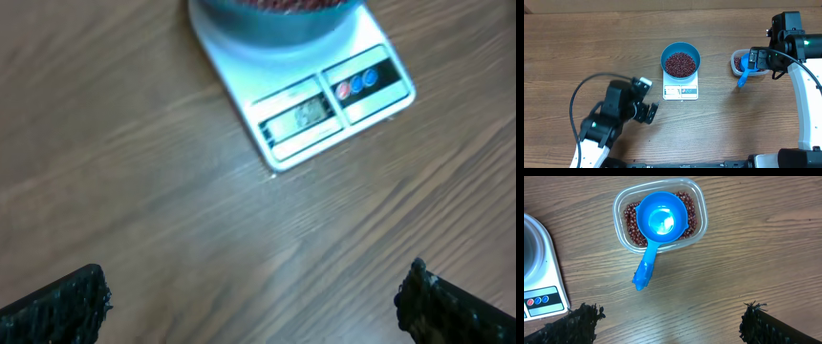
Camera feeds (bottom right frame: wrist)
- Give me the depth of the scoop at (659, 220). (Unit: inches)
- 11.7 in
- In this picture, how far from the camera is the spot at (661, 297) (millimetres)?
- 344 mm
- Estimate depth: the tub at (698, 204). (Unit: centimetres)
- 27.1 cm
